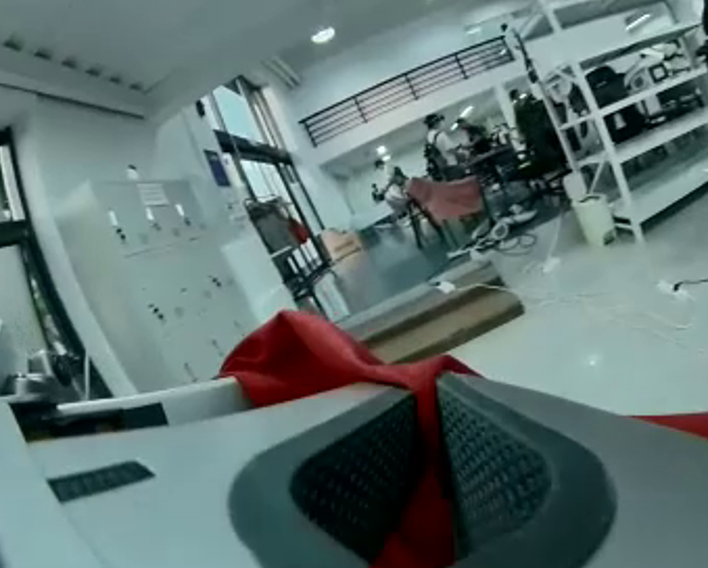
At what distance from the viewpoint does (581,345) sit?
1.298 meters

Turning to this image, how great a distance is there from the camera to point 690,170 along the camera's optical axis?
1510 millimetres

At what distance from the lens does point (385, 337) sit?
2.392 meters

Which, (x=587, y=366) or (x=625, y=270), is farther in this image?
(x=625, y=270)

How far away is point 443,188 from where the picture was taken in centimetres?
299.1

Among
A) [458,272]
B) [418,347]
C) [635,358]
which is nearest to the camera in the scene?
[635,358]

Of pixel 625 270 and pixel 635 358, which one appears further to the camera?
pixel 625 270

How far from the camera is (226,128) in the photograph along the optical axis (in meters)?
4.683

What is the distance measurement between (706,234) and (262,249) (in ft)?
11.142

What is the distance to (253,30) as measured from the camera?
2.112 meters

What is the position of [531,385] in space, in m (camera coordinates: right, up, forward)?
(0.798, -0.508, 1.318)

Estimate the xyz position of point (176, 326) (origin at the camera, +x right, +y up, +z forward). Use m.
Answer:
(-0.964, -0.248, 1.718)

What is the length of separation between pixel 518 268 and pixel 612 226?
2.750ft

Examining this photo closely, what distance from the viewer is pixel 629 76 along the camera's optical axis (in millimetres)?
1500

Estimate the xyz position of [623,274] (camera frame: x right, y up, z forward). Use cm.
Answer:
(161.6, -0.6, 148.0)

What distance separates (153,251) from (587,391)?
226.8 cm

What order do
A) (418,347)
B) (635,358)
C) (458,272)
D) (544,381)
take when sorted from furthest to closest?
1. (458,272)
2. (418,347)
3. (544,381)
4. (635,358)

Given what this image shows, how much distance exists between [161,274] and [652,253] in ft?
9.731

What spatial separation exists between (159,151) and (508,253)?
10.550 ft

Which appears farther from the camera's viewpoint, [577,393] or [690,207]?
[690,207]

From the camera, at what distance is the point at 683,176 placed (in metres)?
1.508

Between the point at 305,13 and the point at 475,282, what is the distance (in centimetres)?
255.1

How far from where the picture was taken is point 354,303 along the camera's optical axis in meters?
3.247
